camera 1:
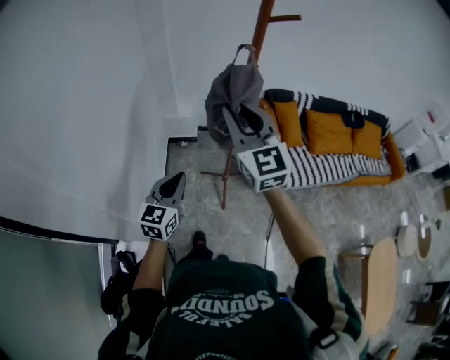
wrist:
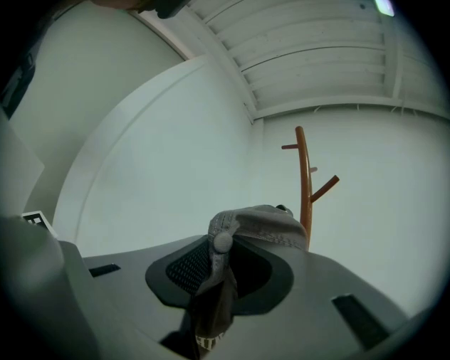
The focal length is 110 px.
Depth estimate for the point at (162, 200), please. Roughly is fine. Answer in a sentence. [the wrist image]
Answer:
The estimated depth of the point at (162, 200) from the camera is 18 inches.
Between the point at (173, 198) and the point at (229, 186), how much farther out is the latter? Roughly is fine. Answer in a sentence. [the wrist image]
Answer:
Relative to the camera, the point at (229, 186) is deeper than the point at (173, 198) by 15 inches.
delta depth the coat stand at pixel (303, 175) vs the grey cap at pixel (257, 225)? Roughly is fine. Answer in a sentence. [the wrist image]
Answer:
The depth gap between the grey cap at pixel (257, 225) and the farther coat stand at pixel (303, 175) is 7 inches.
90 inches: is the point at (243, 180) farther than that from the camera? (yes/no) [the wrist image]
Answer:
no
